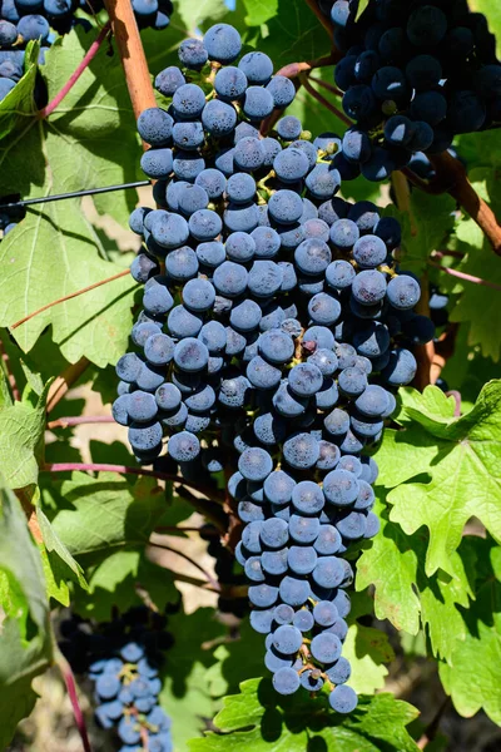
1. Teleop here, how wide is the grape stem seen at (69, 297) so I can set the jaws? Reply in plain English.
The span of the grape stem seen at (69, 297) from edge to edge is 0.2 cm.
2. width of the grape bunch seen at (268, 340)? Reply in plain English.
For the grape bunch seen at (268, 340), the width is 9.9 cm.
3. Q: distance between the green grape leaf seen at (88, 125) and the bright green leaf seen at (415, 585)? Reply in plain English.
distance from the green grape leaf seen at (88, 125) to the bright green leaf seen at (415, 585) is roughly 21.1 cm
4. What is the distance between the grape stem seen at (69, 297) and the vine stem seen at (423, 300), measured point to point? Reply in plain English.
Measured in 3D, the distance from the grape stem seen at (69, 297) to the vine stem seen at (423, 300) is 13.9 cm.
